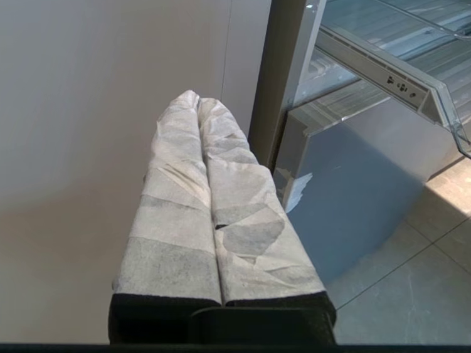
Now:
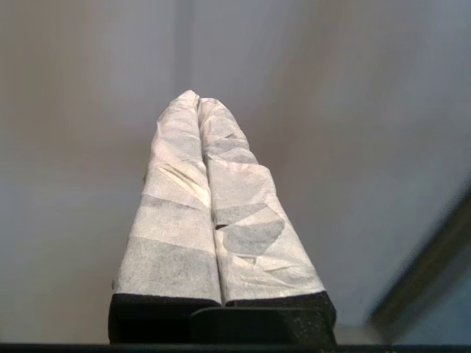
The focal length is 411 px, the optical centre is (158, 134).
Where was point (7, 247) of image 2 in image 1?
out of view
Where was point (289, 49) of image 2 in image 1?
out of view
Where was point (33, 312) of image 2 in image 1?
out of view
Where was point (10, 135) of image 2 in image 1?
out of view
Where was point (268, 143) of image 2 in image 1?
out of view
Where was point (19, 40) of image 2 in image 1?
out of view
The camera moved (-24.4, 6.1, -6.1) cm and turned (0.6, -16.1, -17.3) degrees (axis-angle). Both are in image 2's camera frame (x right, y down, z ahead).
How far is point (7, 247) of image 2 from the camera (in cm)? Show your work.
Same point in image 1: out of view, so can't triangulate
Estimated depth ≈ 76.2 cm
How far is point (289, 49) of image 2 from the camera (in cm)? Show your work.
Same point in image 1: out of view, so can't triangulate
Estimated depth ≈ 51.6 cm
